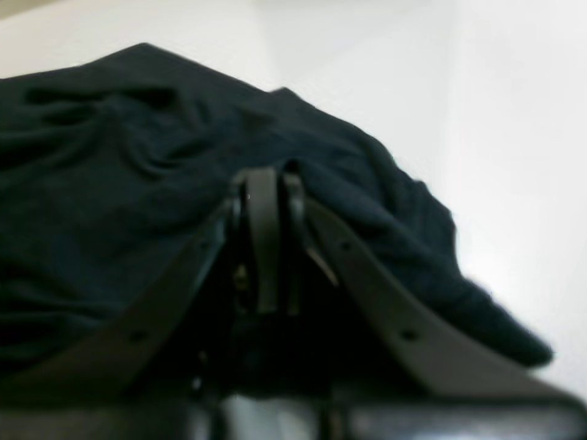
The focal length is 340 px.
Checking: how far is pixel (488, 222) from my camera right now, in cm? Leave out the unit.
18.9
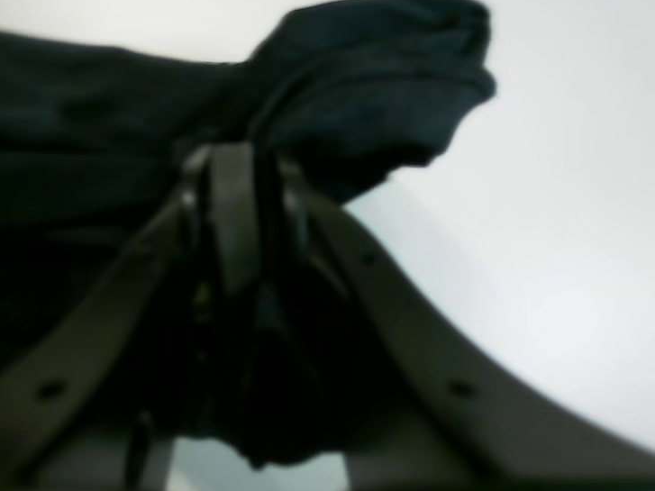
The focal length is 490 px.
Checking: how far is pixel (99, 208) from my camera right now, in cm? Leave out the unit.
15.9
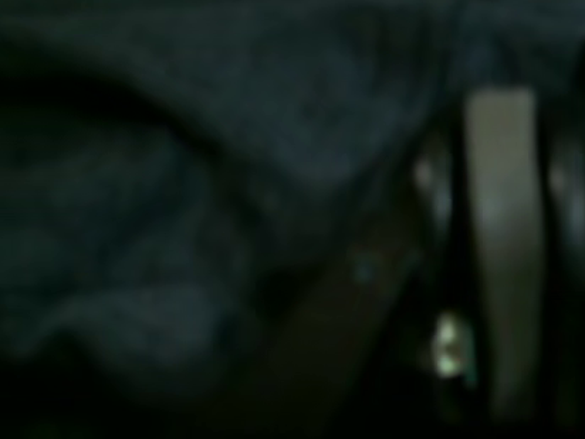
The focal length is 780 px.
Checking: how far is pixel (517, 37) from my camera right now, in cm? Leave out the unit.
11.5
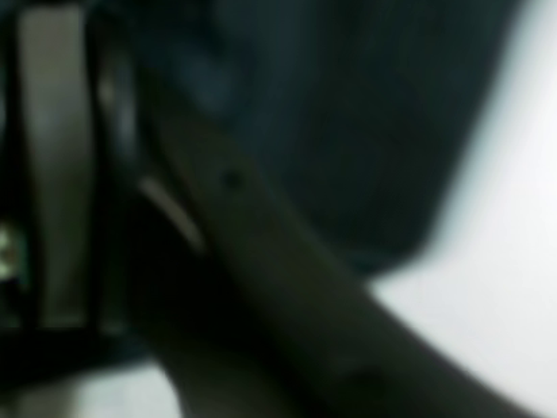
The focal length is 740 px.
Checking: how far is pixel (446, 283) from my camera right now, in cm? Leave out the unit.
12.6
